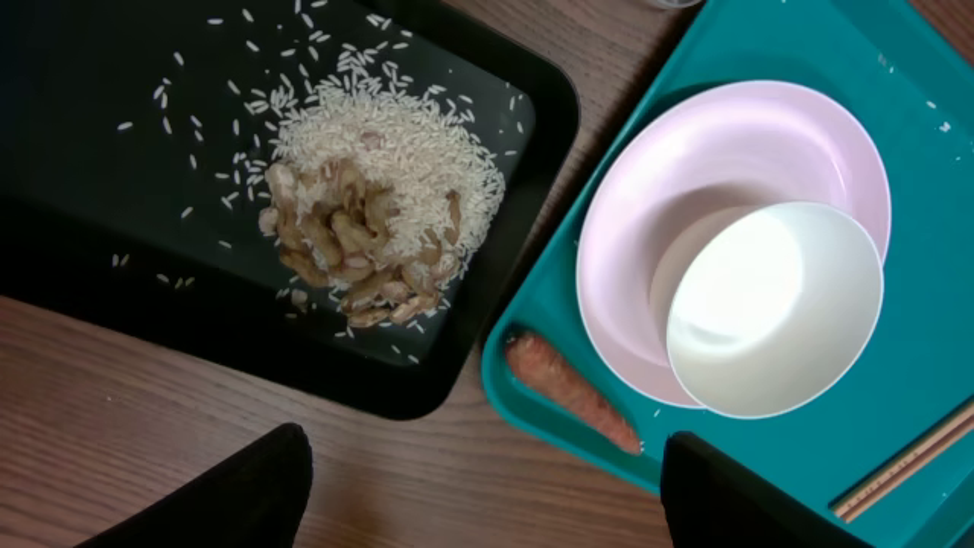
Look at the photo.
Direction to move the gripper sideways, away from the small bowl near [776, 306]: left.
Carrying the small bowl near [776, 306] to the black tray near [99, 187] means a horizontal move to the left in the frame.
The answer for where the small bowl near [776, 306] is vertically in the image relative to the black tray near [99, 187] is down.
